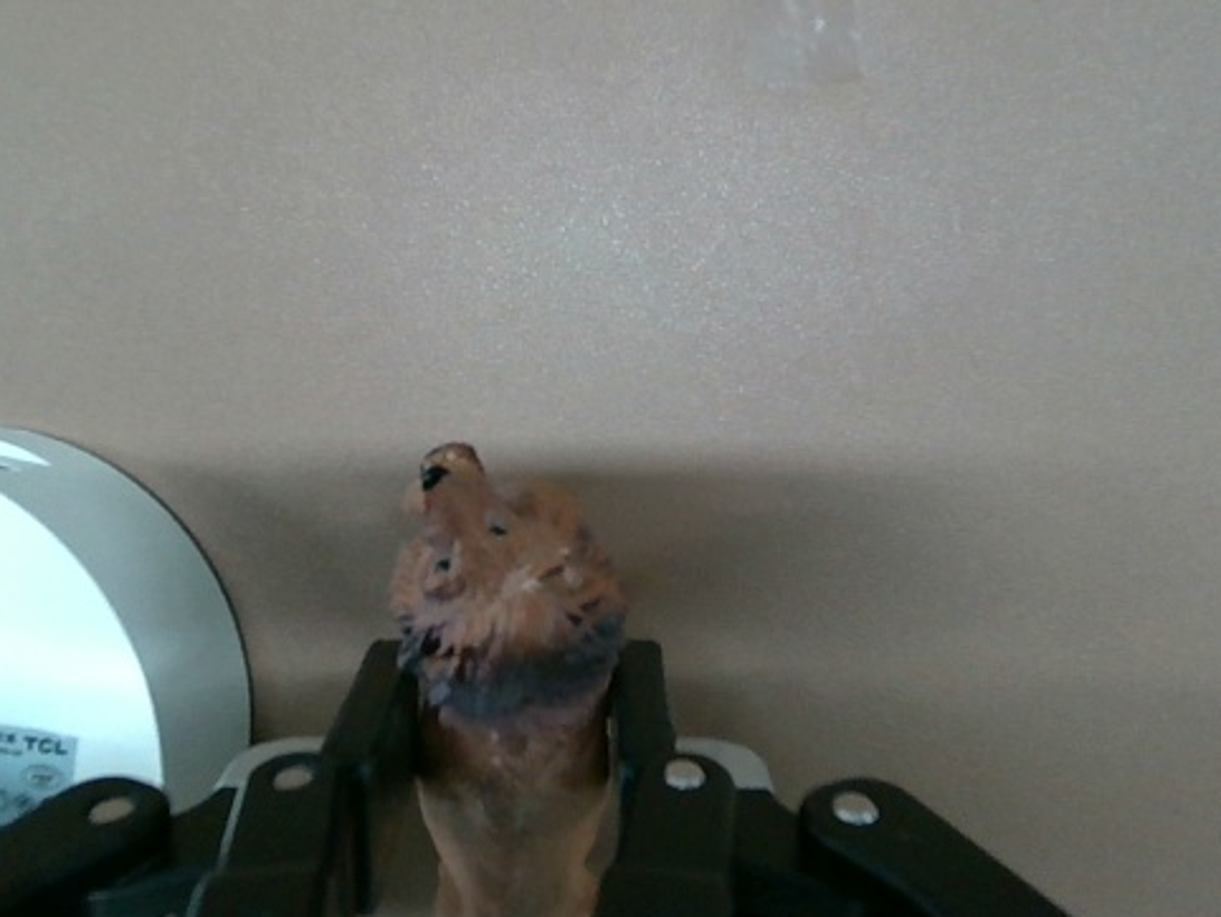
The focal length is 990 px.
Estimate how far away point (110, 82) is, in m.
0.20
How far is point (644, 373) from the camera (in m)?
0.19
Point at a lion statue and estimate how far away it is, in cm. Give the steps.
Pixel: (505, 604)
Edge pixels: (419, 685), (609, 685)
Span in pixels = 609 - 419 = 190 px
Real span ≈ 2.7 cm
Depth = focal length * real span / span in pixels = 990 * 2.7 / 190 = 14.1 cm
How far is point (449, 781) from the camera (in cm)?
14.4
